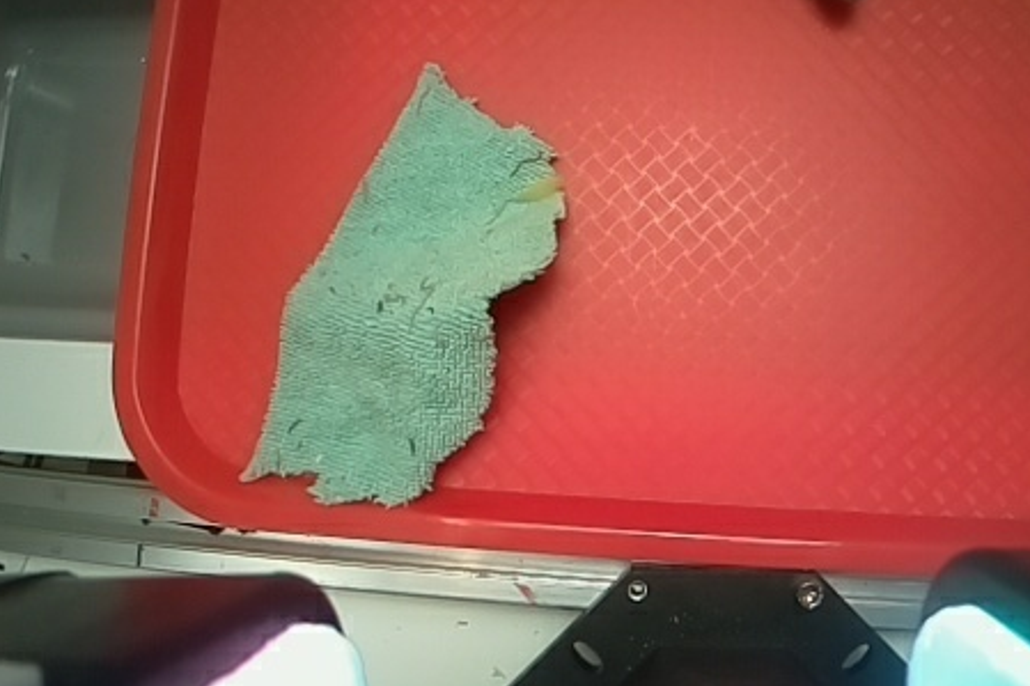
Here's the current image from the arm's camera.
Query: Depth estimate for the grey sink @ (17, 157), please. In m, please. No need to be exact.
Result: ~0.30 m.
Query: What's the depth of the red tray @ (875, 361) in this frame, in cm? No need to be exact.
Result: ~27 cm.
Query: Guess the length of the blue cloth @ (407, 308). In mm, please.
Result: ~151 mm.
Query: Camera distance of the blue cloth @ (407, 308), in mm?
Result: ~241 mm.
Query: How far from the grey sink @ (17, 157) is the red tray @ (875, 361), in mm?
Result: ~353 mm.
